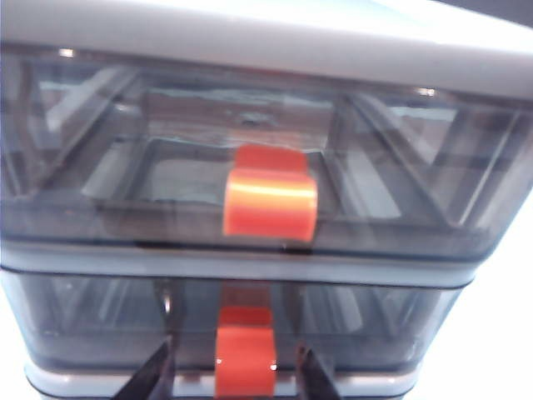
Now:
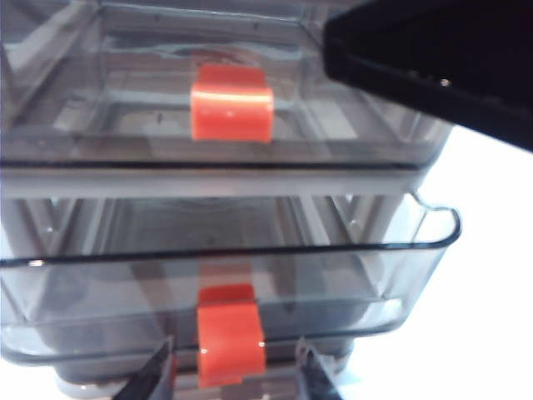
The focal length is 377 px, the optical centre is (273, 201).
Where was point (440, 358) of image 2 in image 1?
out of view
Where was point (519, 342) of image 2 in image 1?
out of view
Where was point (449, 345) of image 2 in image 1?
out of view
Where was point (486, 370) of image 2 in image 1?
out of view
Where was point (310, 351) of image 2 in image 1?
on the gripper
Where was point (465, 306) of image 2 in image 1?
[500, 382]
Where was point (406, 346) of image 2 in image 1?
out of view
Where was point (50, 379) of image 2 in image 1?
out of view
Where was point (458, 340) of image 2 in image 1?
out of view
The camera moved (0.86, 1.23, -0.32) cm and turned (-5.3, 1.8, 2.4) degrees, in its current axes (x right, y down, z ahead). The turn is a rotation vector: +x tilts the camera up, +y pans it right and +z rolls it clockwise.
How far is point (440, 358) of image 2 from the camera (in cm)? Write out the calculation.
In image 1: out of view, so can't triangulate
Depth by eye ≈ 18.4 cm
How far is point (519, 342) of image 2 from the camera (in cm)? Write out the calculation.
In image 1: out of view, so can't triangulate
Depth by eye ≈ 19.7 cm
